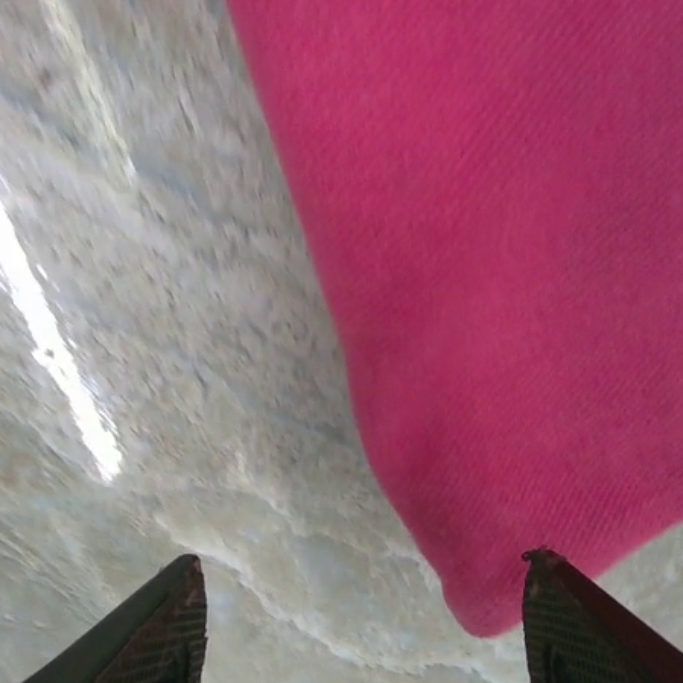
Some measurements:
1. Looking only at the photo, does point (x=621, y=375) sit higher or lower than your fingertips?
Point (x=621, y=375) is higher in the photo.
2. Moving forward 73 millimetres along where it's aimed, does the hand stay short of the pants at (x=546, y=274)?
Nope
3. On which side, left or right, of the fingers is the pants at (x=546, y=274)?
Right, judging by the image.
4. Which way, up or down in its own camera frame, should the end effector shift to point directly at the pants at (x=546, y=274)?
Go up to aim at the pants at (x=546, y=274).
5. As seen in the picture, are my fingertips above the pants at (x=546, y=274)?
Nope.
